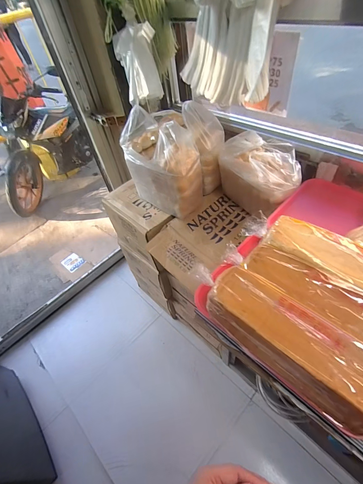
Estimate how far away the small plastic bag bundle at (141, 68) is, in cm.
84.5
